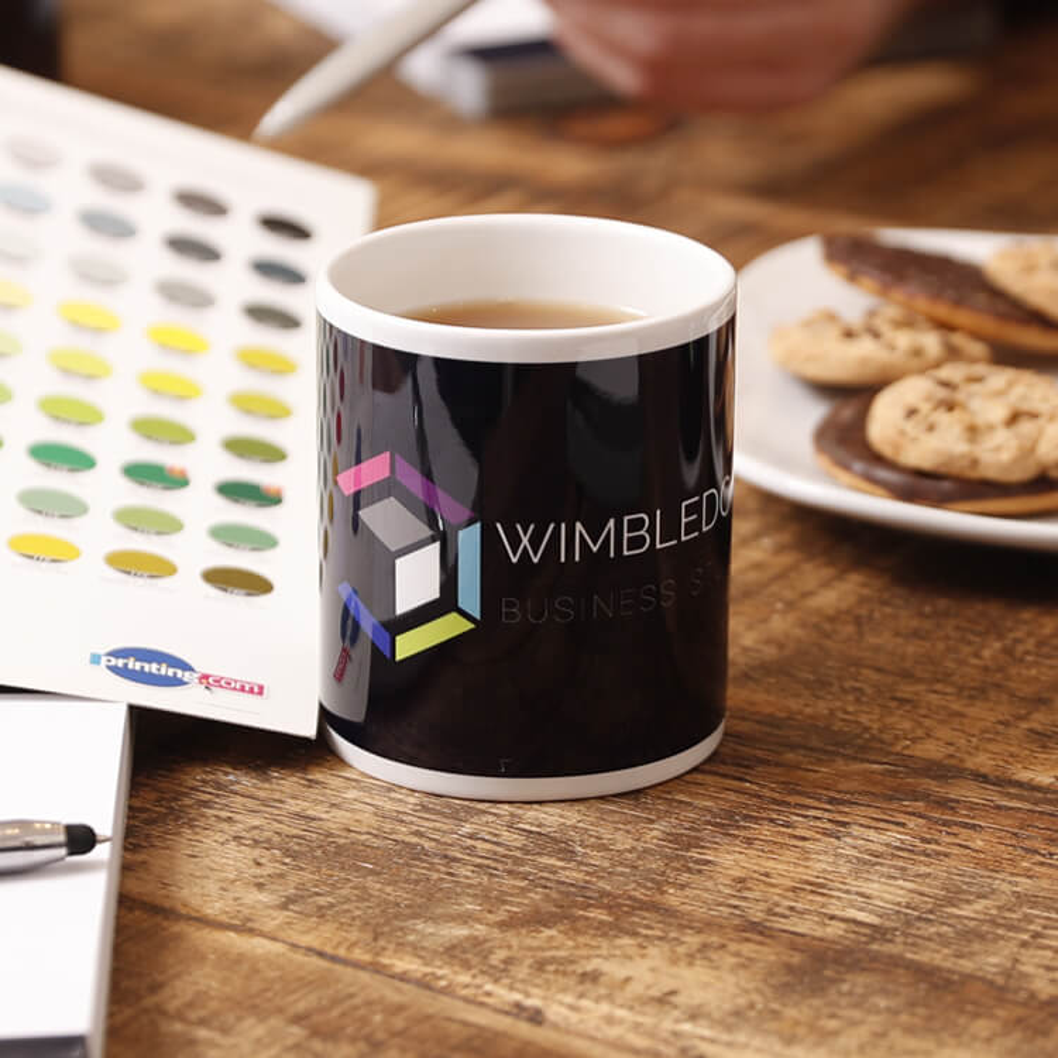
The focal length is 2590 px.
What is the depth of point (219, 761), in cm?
52.7
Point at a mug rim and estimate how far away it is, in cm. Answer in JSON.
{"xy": [531, 337], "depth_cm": 47.6}
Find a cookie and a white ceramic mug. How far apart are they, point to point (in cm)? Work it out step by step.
Cookie: pixel (869, 347), depth ~ 65.5 cm
White ceramic mug: pixel (525, 507), depth ~ 48.8 cm
Offset across the image ~ 9.6 cm
Depth offset = 65.5 - 48.8 = 16.7 cm
Distance = sqrt(offset across the image**2 + depth offset**2) = sqrt(9.6**2 + 16.7**2) = 19.3 cm
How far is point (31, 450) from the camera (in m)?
0.577
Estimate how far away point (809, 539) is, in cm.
63.4
